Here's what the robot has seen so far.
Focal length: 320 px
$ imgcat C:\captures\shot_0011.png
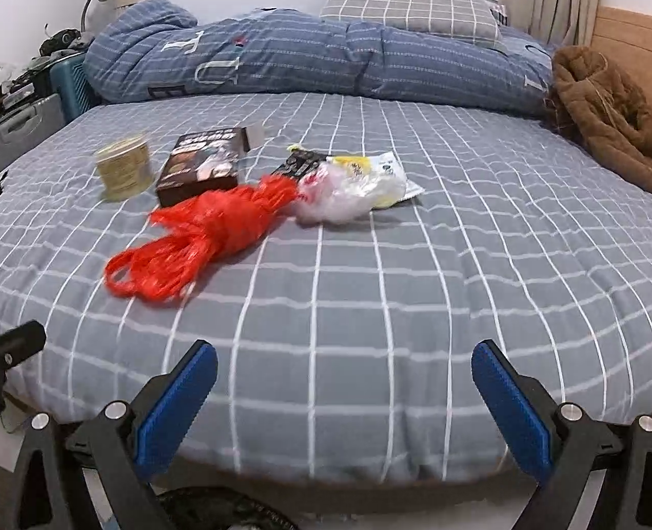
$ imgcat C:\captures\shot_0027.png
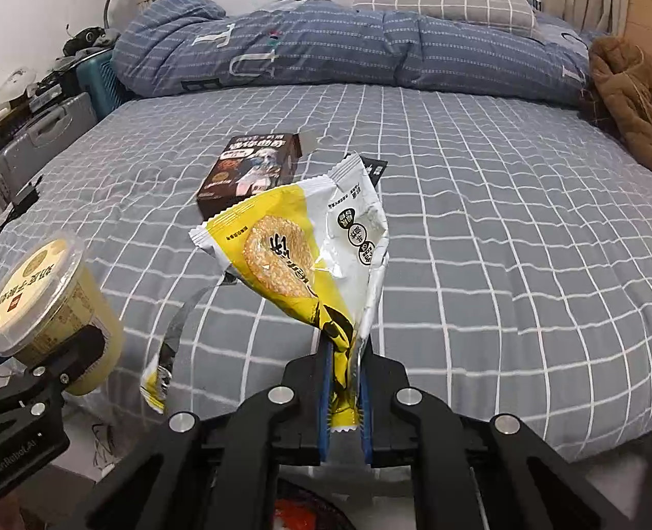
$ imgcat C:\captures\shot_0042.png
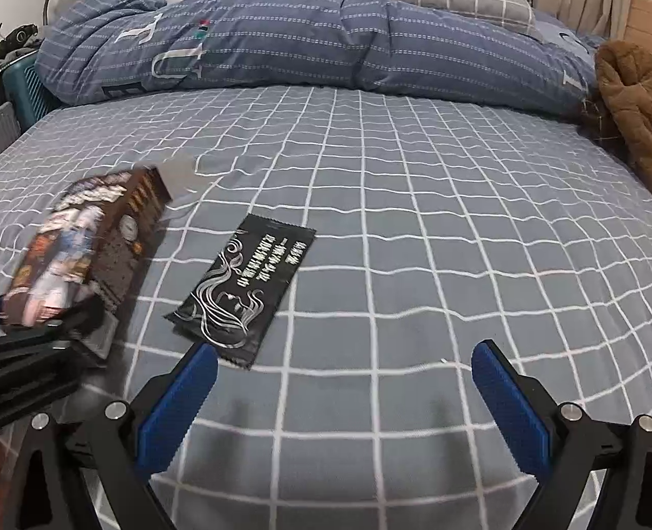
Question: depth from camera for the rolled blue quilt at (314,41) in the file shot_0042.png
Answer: ~20 in

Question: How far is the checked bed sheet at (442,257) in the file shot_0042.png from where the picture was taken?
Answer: ~9 in

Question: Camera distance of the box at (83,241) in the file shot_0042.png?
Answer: ~6 in

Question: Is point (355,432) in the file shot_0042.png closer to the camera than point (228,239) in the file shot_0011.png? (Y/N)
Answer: Y

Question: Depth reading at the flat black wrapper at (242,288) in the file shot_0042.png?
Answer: ~8 in

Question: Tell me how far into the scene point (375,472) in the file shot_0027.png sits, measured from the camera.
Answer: ~8 in

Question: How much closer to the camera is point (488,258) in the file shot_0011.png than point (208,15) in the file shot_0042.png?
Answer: 9 in

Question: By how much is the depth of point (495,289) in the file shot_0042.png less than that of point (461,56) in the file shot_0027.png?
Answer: 17 in

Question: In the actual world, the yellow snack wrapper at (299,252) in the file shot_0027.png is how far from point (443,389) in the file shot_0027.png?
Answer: ~6 in

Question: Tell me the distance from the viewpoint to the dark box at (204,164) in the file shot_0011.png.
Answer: ~12 in

